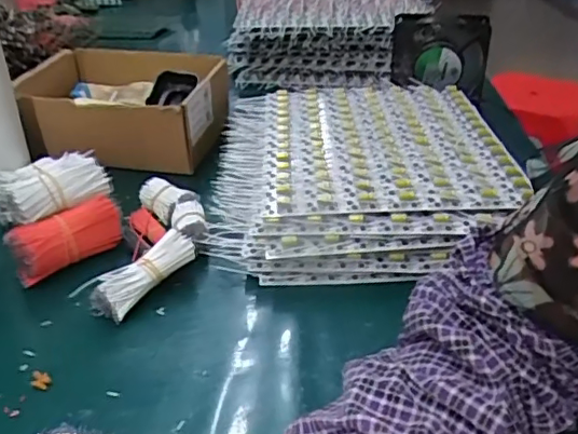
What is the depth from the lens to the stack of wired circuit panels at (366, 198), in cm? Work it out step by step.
Edges: (209, 202), (533, 187)
True span across the line of sight: about 33.4 cm
Span in the image = sqrt((533 - 209)^2 + (202 - 187)^2) = 324 px
Focal length: about 610 px
Distance = focal length * true span / span in the image = 610 * 33.4 / 324 = 62.9 cm
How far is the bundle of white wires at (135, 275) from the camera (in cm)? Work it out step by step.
Edges: (90, 310), (193, 242)
True span across the line of sight: about 9.9 cm
Span in the image = sqrt((193 - 90)^2 + (310 - 242)^2) = 123 px
Distance = focal length * true span / span in the image = 610 * 9.9 / 123 = 49.1 cm
